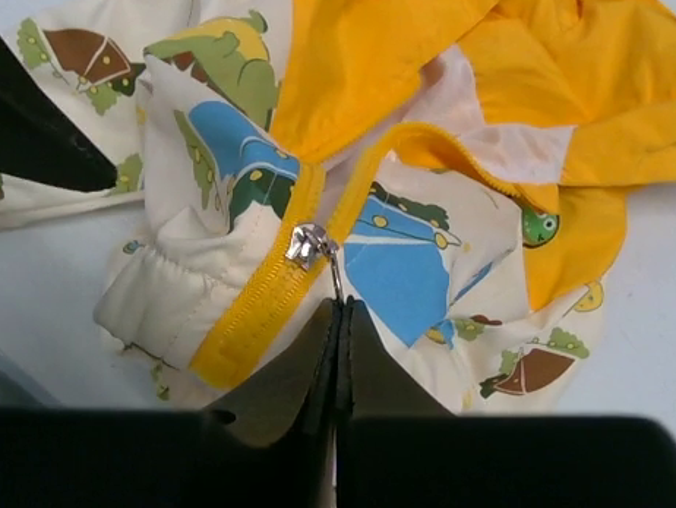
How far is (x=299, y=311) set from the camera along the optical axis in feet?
0.492

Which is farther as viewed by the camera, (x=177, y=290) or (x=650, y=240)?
(x=650, y=240)

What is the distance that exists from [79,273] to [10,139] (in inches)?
8.83

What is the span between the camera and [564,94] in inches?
14.31

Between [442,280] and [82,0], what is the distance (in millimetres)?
287

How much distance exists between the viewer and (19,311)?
350 millimetres

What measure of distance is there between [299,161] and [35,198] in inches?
9.10

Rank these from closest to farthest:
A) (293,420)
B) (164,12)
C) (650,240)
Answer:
1. (293,420)
2. (164,12)
3. (650,240)

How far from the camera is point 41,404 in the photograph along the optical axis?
1.156ft

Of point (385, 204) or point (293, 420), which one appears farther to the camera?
point (385, 204)

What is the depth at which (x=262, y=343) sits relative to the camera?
14.9 cm

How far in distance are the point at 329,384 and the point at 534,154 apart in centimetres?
30.5

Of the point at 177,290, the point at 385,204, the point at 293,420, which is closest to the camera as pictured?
the point at 293,420

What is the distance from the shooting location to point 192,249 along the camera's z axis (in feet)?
0.496

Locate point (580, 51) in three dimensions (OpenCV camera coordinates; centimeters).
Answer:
(15.8, -13.2, 36.2)

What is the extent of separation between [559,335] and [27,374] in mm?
332

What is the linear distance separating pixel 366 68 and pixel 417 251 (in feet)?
0.683

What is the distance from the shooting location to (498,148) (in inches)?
13.99

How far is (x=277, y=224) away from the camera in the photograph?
15.4cm

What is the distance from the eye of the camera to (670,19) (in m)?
0.352

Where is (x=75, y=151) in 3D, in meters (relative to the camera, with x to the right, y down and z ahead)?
(-0.069, -0.027, 0.154)

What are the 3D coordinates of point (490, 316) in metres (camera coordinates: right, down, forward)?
(0.090, 0.037, 0.335)
